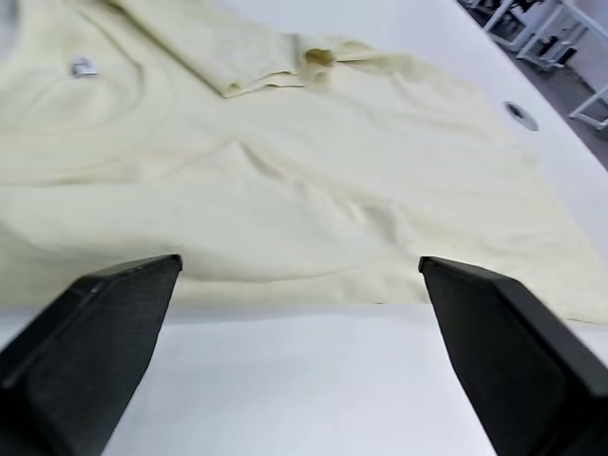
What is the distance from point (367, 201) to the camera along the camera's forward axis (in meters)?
0.198

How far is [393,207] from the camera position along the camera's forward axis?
205 millimetres

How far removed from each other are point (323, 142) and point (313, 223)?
0.077 metres

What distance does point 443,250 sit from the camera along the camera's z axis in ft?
0.663

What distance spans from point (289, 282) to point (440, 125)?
10.02 inches

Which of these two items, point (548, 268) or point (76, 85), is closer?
point (76, 85)

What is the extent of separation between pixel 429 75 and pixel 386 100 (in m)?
0.123

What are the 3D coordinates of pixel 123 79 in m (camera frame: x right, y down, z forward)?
(-0.109, -0.100, 0.175)

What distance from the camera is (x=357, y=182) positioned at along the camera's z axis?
204 millimetres

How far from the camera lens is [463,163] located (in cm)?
27.5

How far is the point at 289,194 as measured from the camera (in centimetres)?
17.6

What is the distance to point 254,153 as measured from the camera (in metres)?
0.182

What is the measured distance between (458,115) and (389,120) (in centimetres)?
11.8

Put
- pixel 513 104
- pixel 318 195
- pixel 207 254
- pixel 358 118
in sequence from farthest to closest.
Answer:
pixel 513 104 > pixel 358 118 > pixel 318 195 > pixel 207 254

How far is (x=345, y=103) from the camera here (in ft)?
0.825

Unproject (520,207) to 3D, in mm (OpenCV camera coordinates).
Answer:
(204, -34, 271)

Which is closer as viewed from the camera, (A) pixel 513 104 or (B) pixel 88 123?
(B) pixel 88 123

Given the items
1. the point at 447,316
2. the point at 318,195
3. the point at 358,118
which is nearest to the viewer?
the point at 447,316

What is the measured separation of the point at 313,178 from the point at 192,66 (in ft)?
0.383

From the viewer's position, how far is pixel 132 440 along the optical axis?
9.3 centimetres

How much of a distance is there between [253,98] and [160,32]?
79 mm

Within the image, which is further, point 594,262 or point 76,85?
point 594,262

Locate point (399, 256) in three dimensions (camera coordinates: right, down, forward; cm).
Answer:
(6.1, 0.8, 18.2)
